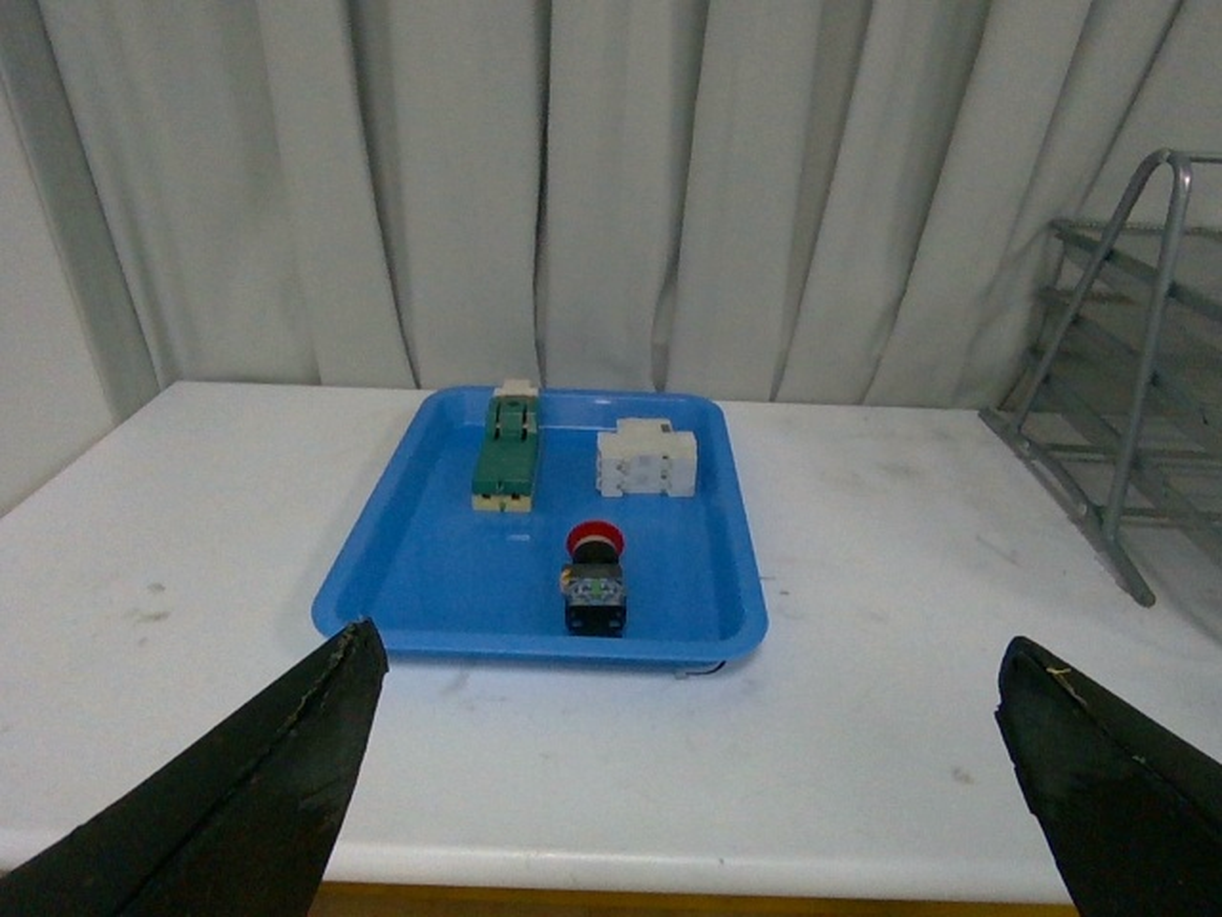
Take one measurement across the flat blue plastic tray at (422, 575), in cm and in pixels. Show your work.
Real size ≈ 26.1 cm
Edges: (362, 516), (751, 536)
Size in the image = √((751 - 362)² + (536 - 516)²) = 390 px
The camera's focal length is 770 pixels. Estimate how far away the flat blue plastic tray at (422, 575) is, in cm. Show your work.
Distance from the camera = focal length × real size / size in the image = 770 × 26.1 / 390 = 51.5 cm
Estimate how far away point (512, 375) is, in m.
0.72
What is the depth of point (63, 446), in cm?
61.7
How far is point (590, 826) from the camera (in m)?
0.36
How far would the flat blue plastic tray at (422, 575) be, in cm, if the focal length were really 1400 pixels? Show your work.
Distance from the camera = focal length × real size / size in the image = 1400 × 26.1 / 390 = 93.7 cm
